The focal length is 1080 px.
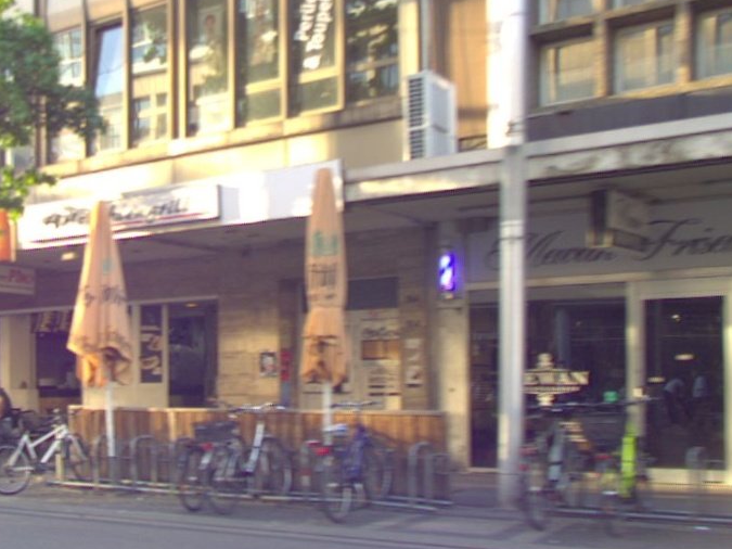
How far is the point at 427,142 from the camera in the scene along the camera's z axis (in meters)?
13.9

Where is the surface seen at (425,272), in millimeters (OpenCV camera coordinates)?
(754, -10, 15448)

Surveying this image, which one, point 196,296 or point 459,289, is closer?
point 459,289

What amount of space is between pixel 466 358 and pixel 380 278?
198cm

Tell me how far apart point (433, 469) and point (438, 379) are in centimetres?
369

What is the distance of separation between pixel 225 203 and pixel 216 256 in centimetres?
336

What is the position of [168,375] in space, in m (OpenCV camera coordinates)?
(-3.27, 1.63, 17.79)

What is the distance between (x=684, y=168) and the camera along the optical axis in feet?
39.7

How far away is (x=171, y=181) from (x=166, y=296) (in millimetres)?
1805

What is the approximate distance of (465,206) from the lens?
46.5 ft

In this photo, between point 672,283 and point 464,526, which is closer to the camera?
point 464,526

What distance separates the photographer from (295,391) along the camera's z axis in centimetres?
1670

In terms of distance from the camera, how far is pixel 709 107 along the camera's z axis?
13824mm

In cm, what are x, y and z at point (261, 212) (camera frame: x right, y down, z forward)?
(-130, -76, 1354)

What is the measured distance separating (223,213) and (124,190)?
15.5 ft

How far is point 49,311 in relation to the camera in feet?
61.0

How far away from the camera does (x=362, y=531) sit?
33.3 feet

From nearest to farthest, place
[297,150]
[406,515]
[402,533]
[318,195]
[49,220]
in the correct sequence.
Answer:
[402,533] < [406,515] < [318,195] < [49,220] < [297,150]

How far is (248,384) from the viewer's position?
16.6 meters

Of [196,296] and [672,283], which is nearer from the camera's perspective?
[672,283]

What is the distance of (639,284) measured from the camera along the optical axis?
14.3 metres

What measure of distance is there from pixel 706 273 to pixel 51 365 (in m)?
15.0

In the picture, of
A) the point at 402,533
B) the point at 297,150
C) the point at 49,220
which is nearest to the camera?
the point at 402,533
